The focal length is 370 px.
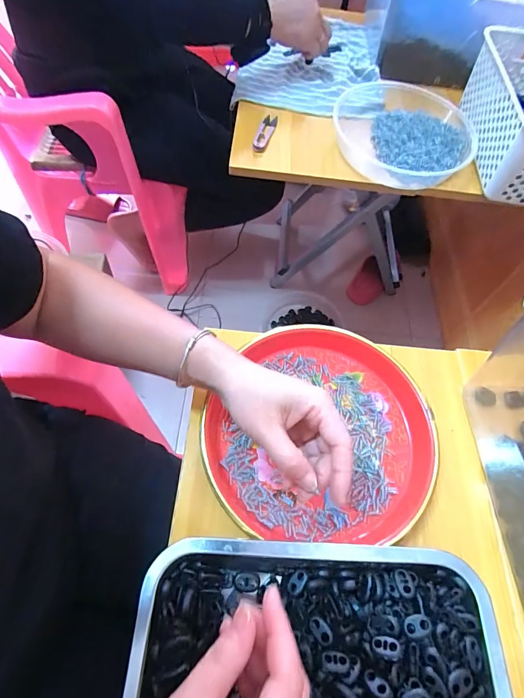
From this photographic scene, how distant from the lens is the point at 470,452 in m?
0.392

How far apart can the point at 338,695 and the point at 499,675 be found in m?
0.124

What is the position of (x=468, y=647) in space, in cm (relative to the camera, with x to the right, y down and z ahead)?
(15.4, 22.3, 27.6)

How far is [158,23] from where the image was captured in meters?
0.712

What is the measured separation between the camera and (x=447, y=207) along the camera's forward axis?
3.689 ft

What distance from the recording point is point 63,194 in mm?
895

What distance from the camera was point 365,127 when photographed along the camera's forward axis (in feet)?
2.275

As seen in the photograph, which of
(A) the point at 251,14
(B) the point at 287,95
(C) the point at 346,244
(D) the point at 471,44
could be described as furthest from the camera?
(C) the point at 346,244

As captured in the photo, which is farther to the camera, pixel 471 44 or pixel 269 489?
pixel 471 44

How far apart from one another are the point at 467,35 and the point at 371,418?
95.0 cm

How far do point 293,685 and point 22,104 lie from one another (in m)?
0.897

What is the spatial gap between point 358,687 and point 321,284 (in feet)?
4.343

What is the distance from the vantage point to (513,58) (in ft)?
2.558

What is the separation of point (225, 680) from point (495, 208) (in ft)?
4.075

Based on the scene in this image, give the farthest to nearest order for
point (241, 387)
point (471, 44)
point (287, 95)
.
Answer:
point (471, 44) > point (287, 95) > point (241, 387)

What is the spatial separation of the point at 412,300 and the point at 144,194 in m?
0.924

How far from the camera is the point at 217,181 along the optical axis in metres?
0.849

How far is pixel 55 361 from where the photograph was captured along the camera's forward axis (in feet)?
1.274

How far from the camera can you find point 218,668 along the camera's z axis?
0.191m

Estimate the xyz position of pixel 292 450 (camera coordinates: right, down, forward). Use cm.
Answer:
(2.1, 7.1, 26.0)

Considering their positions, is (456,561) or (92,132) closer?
(456,561)

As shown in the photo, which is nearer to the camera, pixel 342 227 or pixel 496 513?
pixel 496 513

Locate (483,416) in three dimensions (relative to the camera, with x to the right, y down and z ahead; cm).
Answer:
(24.7, 7.5, 41.3)
